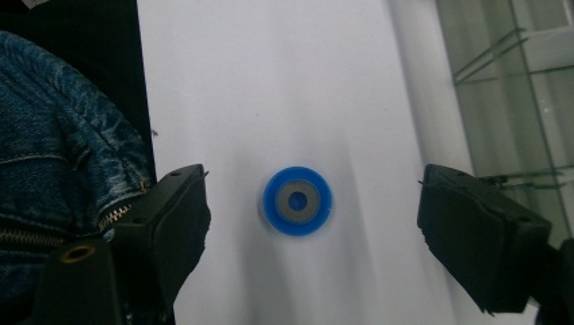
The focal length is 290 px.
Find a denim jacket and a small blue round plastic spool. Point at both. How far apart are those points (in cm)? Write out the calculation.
Denim jacket: at (75, 164), depth ≈ 17.6 cm
Small blue round plastic spool: at (295, 176), depth ≈ 12.4 cm
Offset across the image ≈ 13.1 cm
Depth offset = 17.6 − 12.4 = 5.2 cm
Distance = √(offset across the image² + depth offset²) = √(13.1² + 5.2²) = 14.1 cm
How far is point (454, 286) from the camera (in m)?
0.127
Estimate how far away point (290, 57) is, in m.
0.137
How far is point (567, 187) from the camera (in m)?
0.131
